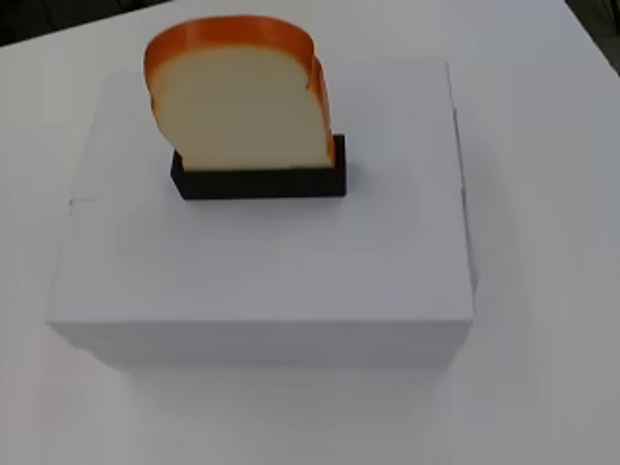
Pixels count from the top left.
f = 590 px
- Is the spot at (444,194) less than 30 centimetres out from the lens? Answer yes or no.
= no
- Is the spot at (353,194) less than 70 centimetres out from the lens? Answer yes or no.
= yes
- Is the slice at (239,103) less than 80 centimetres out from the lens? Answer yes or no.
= yes
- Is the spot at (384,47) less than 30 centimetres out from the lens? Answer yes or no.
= no
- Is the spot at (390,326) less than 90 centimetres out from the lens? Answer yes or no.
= yes
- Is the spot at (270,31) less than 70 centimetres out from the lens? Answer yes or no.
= yes
